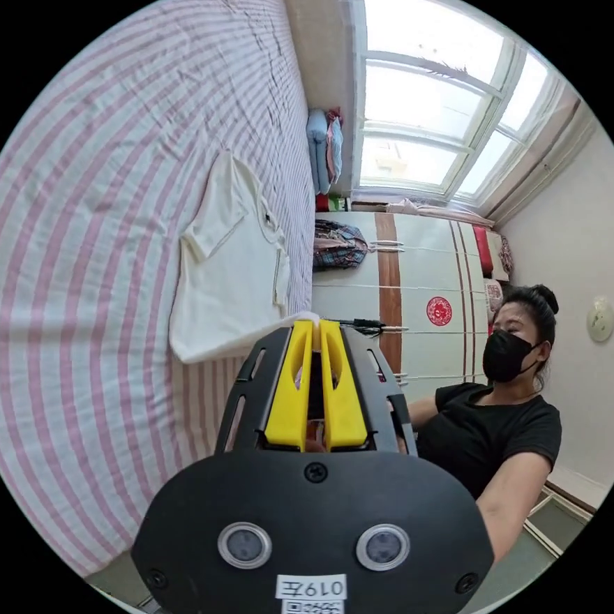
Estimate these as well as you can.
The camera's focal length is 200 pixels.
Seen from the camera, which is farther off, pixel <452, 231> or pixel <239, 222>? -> pixel <452, 231>
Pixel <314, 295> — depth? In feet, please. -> 8.6 feet
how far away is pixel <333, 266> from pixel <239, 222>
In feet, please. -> 7.0 feet
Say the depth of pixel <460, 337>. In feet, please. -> 7.1 feet
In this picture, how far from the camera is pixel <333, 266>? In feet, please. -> 8.4 feet
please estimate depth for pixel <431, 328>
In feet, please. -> 7.4 feet
